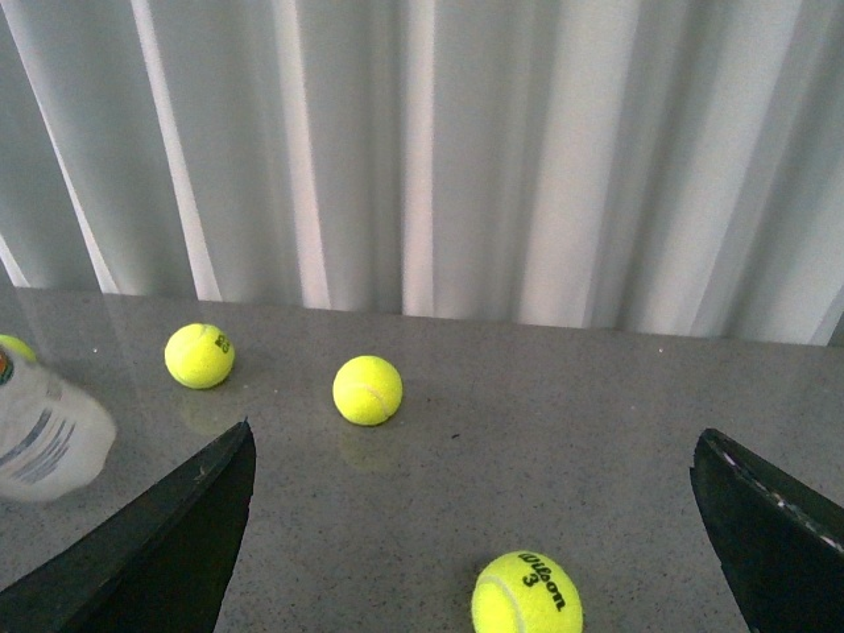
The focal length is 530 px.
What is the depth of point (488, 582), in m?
0.320
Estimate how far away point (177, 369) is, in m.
0.537
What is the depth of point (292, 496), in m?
0.441
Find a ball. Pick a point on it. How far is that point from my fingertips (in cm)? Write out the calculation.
Where the fingertips would meet: pixel (463, 440), depth: about 10.0 cm
Ball: pixel (525, 594), depth: about 30.0 cm
Ahead = object depth - fingertip depth = 30.0 - 10.0 = 20.0 cm
Right of the fingertips: about 5.1 cm
Down from the fingertips: about 13.3 cm
Straight-line distance = sqrt(ahead^2 + right^2 + down^2) = sqrt(20.0^2 + 5.1^2 + 13.3^2) = 24.6 cm
